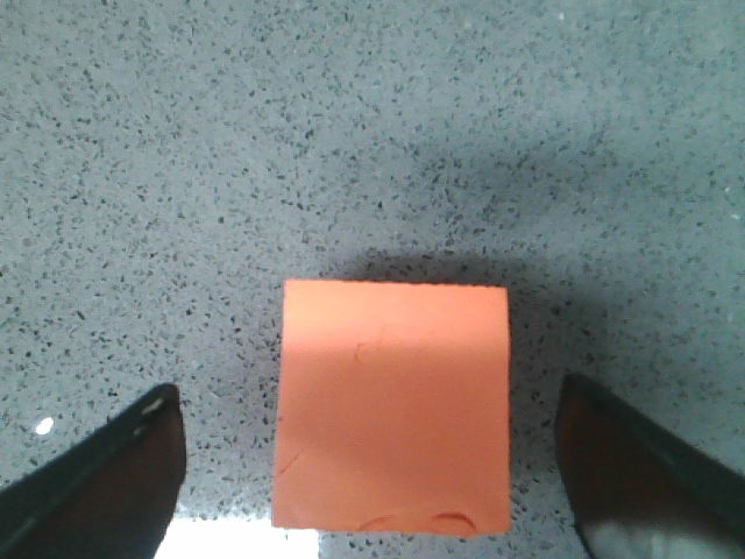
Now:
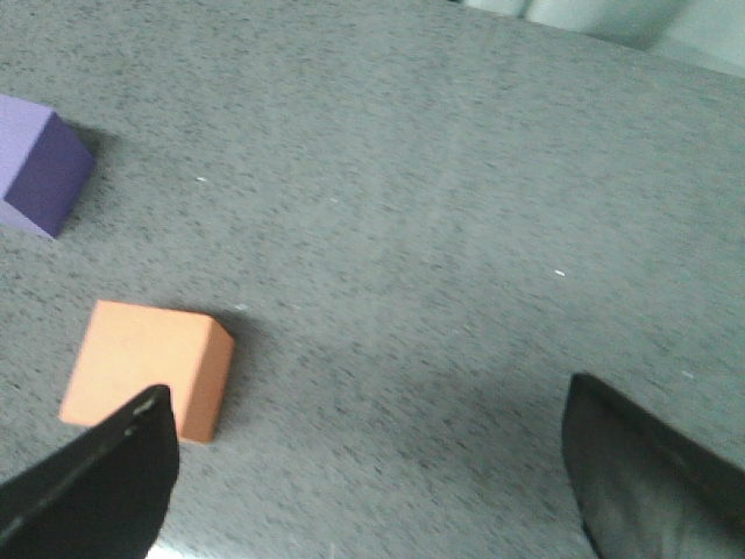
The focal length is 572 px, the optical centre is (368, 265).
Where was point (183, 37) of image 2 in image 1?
out of view
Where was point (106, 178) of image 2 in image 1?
out of view
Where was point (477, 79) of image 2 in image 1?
out of view
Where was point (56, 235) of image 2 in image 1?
out of view
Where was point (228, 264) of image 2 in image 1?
out of view
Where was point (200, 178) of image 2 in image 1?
out of view
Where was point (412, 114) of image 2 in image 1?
out of view
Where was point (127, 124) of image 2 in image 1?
out of view
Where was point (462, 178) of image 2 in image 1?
out of view
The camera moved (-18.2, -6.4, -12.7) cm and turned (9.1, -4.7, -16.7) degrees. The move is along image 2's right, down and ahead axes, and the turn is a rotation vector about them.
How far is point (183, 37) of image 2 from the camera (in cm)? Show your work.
Same point in image 1: out of view, so can't triangulate
Depth ≈ 42.2 cm
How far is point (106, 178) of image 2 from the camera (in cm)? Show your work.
Same point in image 1: out of view, so can't triangulate
Depth ≈ 38.2 cm
